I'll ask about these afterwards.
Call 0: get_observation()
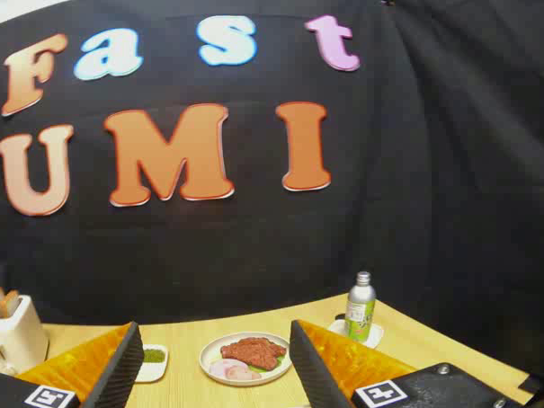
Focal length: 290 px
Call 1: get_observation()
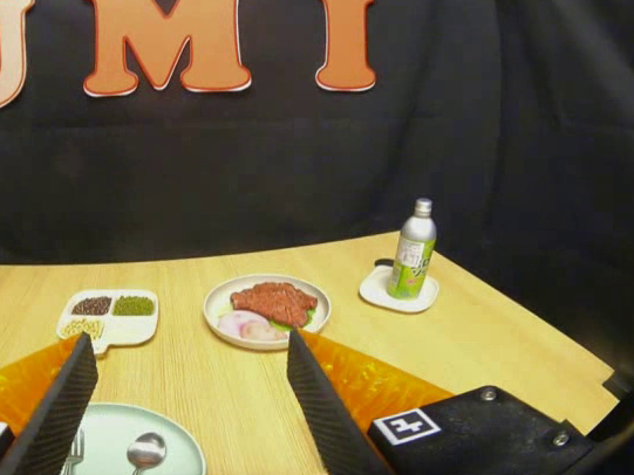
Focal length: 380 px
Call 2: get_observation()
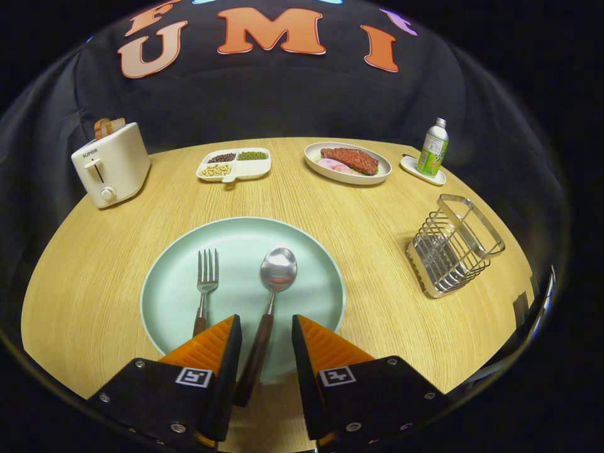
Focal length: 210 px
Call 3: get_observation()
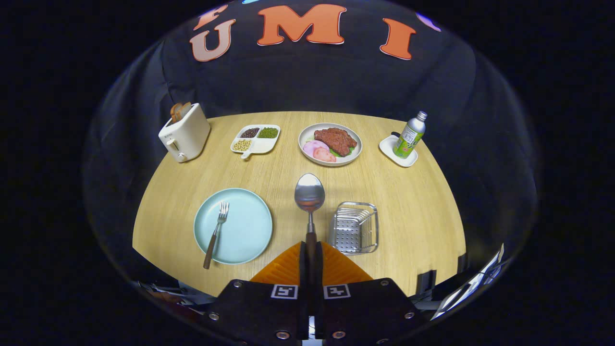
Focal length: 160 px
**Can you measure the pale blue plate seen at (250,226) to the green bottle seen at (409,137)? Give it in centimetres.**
~49.1 centimetres

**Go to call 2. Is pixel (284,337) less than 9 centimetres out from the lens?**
no

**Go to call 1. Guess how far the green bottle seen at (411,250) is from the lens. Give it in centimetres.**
~59.4 centimetres

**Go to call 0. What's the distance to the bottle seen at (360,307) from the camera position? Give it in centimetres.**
~53.6 centimetres

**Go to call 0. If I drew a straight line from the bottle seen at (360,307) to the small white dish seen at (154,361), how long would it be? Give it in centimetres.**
~43.9 centimetres

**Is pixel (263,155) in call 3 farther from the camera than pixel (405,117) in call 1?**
no

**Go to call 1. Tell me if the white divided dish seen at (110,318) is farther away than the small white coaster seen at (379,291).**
no

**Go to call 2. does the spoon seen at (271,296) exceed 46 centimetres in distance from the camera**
no

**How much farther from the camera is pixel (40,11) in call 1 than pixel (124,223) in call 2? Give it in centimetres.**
22.9 centimetres

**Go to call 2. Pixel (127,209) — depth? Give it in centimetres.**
~29.3 centimetres

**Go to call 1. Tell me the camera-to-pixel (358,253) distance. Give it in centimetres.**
~81.6 centimetres

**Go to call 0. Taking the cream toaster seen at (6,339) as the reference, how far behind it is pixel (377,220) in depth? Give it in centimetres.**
~64.8 centimetres

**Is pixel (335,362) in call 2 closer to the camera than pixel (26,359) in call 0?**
yes

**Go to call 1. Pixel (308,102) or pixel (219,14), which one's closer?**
pixel (219,14)

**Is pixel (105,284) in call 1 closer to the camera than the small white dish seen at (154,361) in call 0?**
no

